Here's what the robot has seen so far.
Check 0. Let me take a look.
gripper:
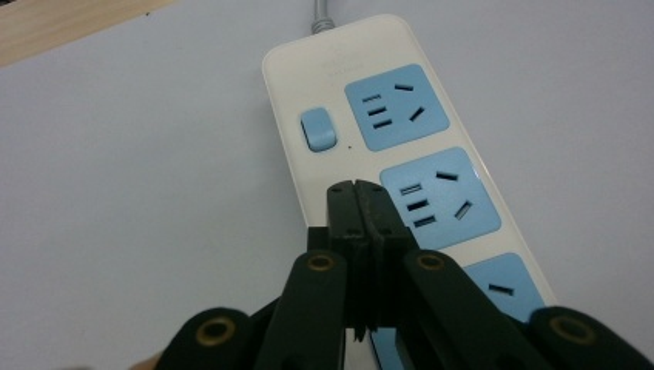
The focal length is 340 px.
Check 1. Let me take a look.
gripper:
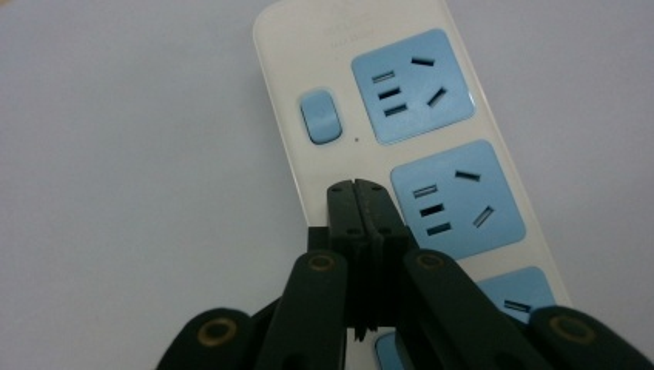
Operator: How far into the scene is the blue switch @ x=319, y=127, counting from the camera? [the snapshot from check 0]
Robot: Close to 5.3 inches.
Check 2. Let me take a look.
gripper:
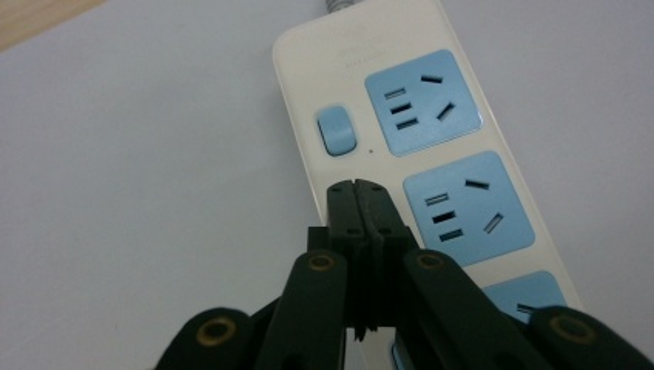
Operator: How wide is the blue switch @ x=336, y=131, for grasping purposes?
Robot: Approximately 0.4 inches.
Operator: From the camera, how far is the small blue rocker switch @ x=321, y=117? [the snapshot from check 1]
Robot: 4.6 inches, roughly.
